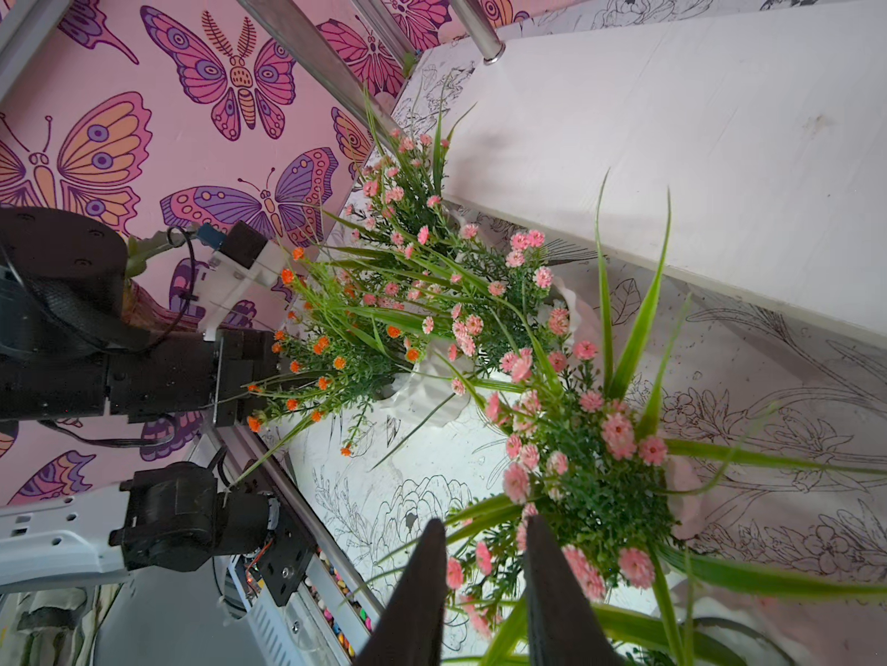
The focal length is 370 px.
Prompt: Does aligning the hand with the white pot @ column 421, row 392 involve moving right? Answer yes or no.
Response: No

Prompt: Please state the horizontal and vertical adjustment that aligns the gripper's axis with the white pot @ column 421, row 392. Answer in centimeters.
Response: Move 5.7 centimeters to the left and 10.9 centimeters down.

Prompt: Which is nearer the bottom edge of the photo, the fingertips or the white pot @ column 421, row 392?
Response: The fingertips are closer to the bottom edge than the white pot @ column 421, row 392.

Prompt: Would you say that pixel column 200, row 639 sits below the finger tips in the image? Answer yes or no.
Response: Yes.

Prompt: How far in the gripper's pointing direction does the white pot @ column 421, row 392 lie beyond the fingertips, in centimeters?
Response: 21.0 centimeters from the fingertips.

